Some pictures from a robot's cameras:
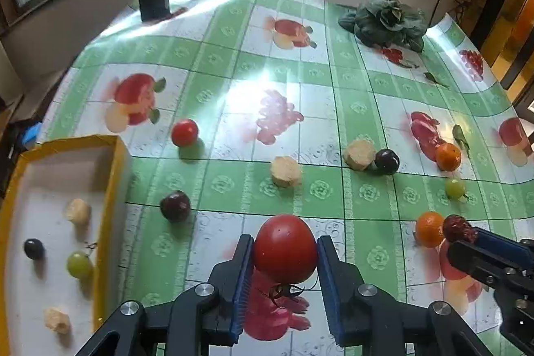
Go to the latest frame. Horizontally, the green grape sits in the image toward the left.
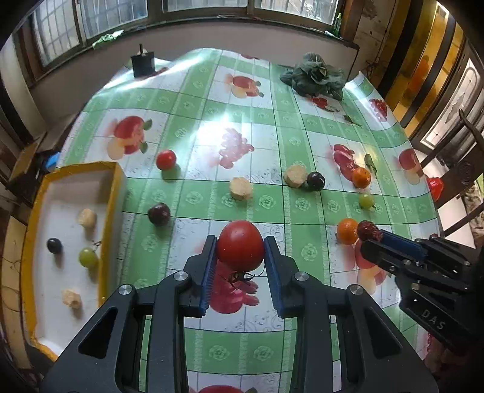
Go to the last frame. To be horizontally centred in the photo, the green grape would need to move right.
